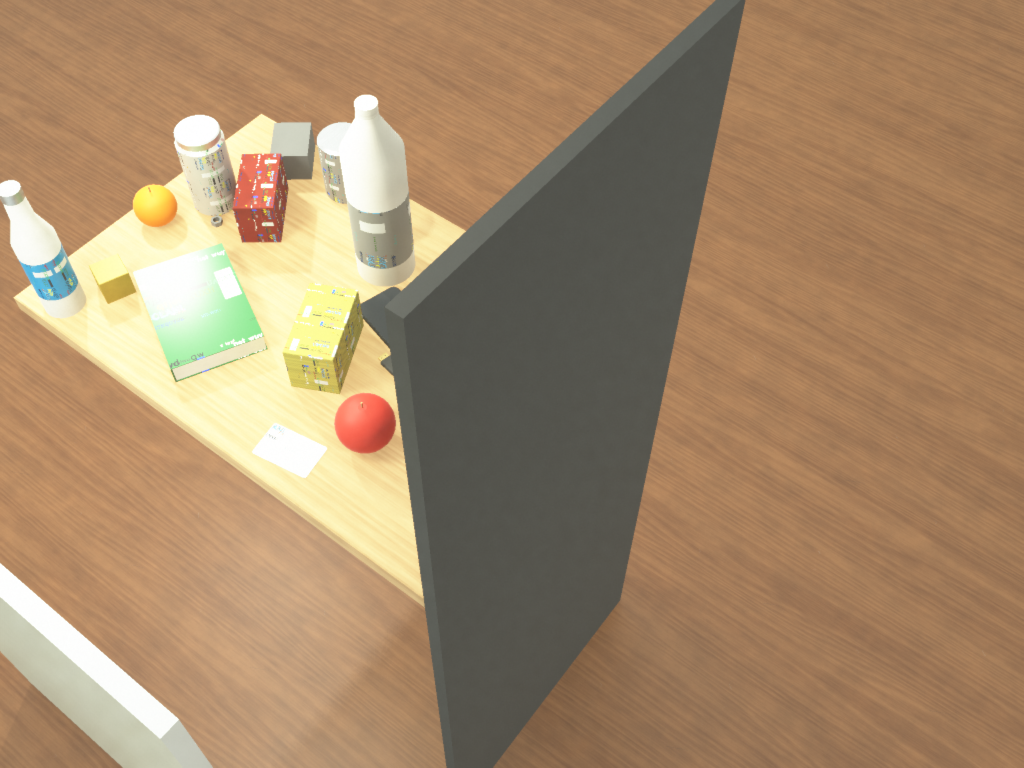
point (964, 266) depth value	2.85 meters
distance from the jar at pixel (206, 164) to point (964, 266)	2.04 meters
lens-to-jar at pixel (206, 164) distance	1.63 meters
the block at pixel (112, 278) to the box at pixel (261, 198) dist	0.24 meters
